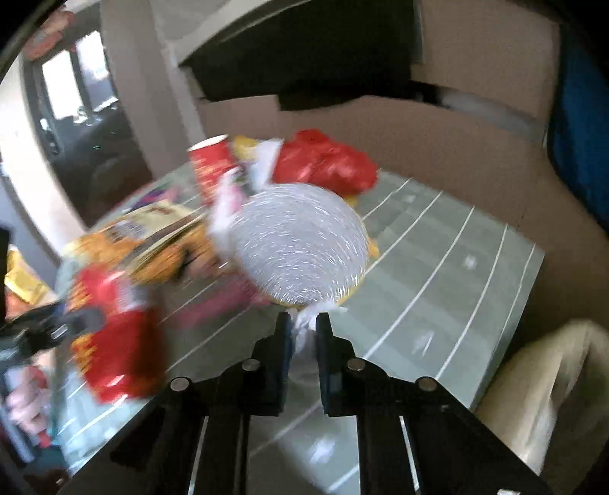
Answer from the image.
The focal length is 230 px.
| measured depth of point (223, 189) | 22 centimeters |
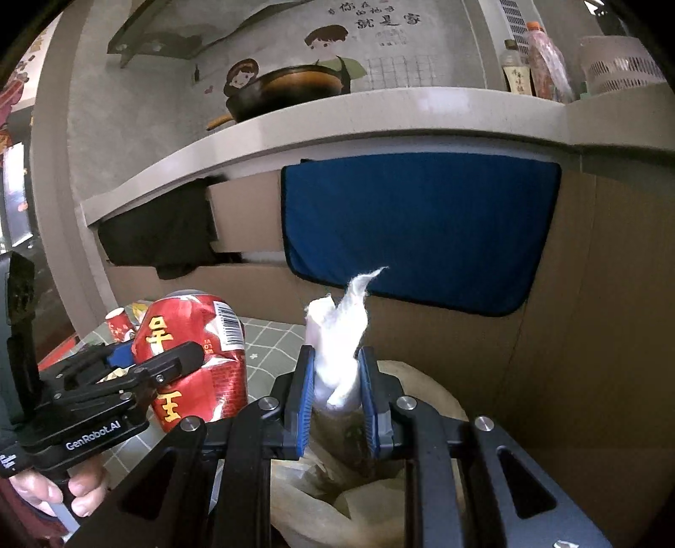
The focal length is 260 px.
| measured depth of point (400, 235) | 32 centimeters |
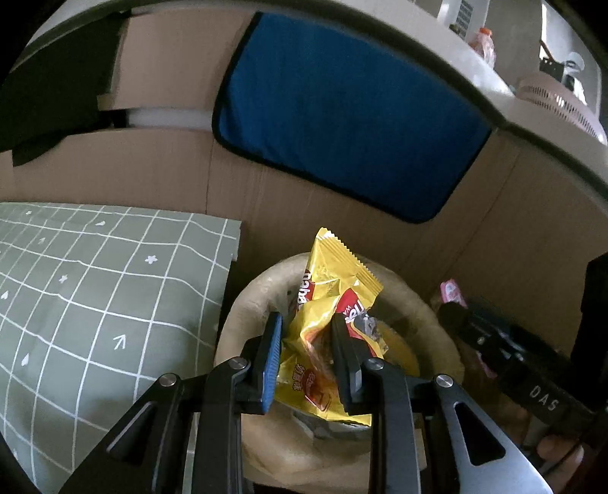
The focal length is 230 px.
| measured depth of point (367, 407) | 6 centimeters |
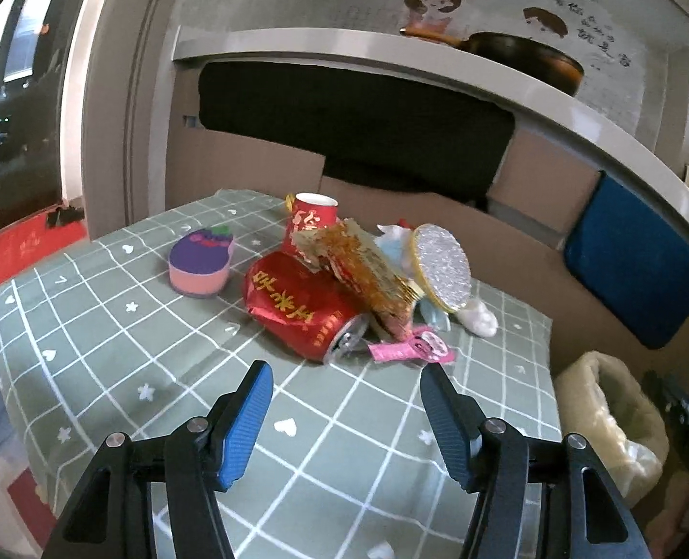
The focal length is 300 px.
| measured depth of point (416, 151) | 43 centimeters |
